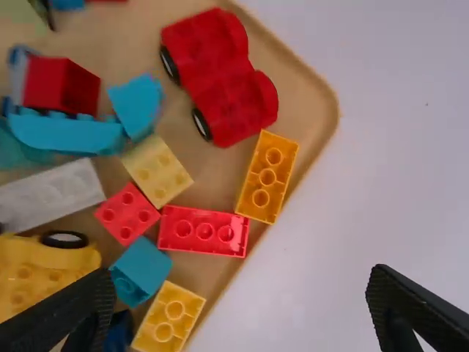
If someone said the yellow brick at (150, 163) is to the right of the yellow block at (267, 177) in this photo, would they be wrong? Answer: yes
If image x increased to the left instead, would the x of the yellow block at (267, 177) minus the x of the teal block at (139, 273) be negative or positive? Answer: negative
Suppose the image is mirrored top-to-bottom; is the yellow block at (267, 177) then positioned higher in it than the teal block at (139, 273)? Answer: no
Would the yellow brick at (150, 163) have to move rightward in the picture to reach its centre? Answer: yes
